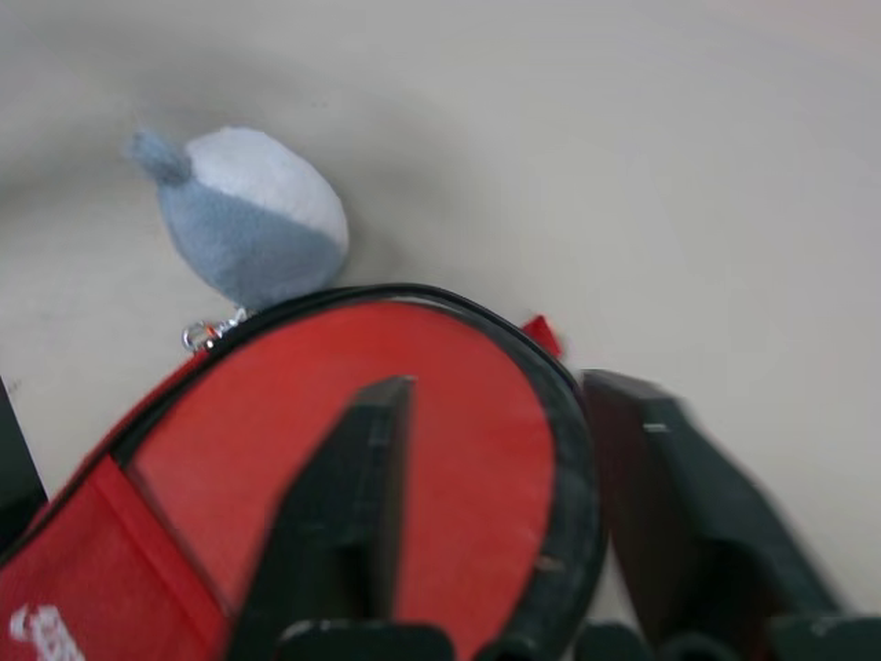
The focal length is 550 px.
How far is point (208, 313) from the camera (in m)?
0.271
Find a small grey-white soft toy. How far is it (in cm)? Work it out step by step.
Position in the image: (255, 221)
Endpoints: (213, 134), (293, 297)
Apparent span = sqrt((293 - 213)^2 + (297 - 134)^2) = 182 px
True span: about 8.0 cm
Distance from the camera = focal length * true span / apparent span = 550 * 8.0 / 182 = 24.2 cm
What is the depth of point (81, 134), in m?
0.362
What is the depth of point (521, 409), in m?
0.234
